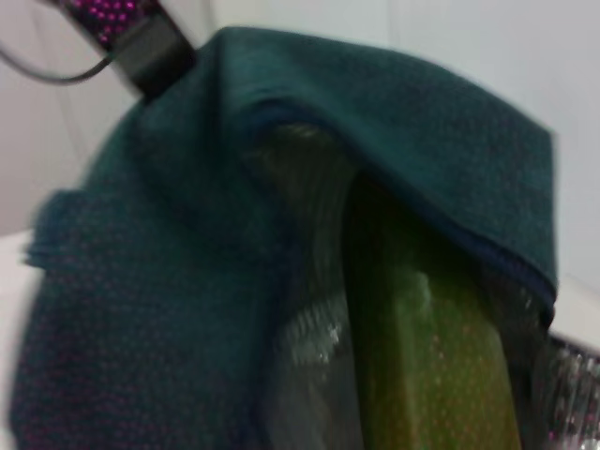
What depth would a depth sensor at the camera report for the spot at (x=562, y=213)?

50.1 cm

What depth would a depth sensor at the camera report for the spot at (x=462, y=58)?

55.6 cm

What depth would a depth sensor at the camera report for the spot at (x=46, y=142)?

131.0 cm

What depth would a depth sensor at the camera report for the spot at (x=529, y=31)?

47.1 cm

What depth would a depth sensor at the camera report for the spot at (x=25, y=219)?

142.2 cm

